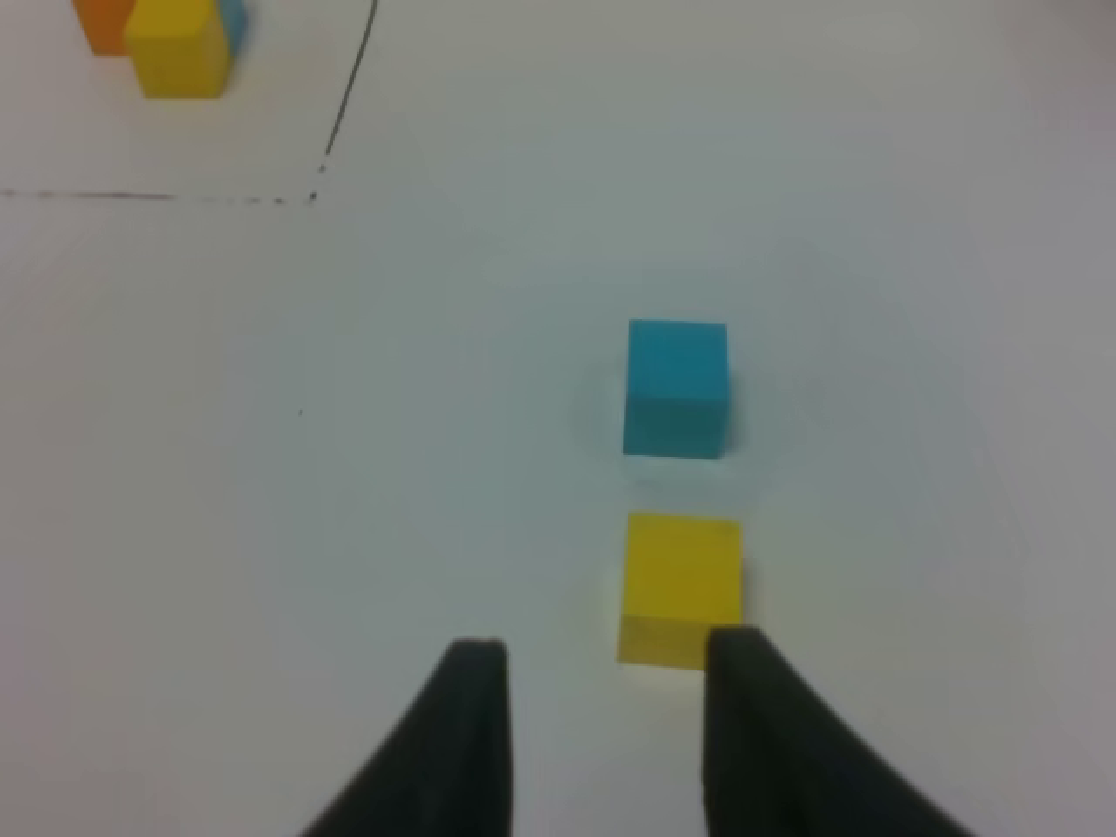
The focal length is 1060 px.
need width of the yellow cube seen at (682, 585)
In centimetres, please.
3.9 centimetres
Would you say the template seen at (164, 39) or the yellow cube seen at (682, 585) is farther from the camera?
Farther: the template
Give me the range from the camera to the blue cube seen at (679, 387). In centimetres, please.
It's 40.3 centimetres away.
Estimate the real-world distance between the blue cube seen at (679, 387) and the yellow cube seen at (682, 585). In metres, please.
Roughly 0.083 metres in a straight line.
